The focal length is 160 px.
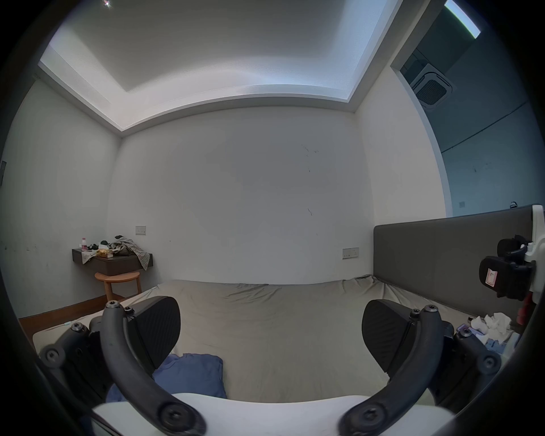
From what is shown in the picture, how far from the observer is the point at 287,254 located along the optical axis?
4.595ft

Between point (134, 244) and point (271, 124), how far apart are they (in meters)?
1.942

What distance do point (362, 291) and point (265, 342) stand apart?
862 millimetres

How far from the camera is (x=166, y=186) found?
1456 millimetres

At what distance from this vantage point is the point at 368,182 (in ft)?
4.811

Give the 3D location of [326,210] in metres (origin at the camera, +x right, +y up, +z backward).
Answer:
(0.499, 0.075, -1.438)

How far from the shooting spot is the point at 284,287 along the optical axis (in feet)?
4.210

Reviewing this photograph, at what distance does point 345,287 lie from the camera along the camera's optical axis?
115.9cm

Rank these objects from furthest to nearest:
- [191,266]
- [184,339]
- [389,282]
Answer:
[191,266] → [389,282] → [184,339]

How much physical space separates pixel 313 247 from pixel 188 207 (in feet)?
4.078

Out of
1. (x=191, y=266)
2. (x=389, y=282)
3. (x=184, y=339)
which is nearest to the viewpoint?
(x=184, y=339)

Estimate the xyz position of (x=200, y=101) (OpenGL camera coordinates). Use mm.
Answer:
(-830, 1354, -1417)

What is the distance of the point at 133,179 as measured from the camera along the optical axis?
1.466m

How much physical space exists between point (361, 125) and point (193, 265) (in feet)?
7.687

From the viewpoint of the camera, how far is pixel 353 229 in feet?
4.670

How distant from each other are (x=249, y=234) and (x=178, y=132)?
4.812 ft

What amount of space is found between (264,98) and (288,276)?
5.968 ft

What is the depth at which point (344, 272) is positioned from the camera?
1386mm

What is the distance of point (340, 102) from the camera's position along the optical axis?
1411 mm

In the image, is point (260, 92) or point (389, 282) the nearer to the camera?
point (389, 282)

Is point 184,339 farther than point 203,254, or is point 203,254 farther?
point 203,254

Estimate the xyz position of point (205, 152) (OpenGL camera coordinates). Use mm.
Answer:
(-687, 680, -1487)
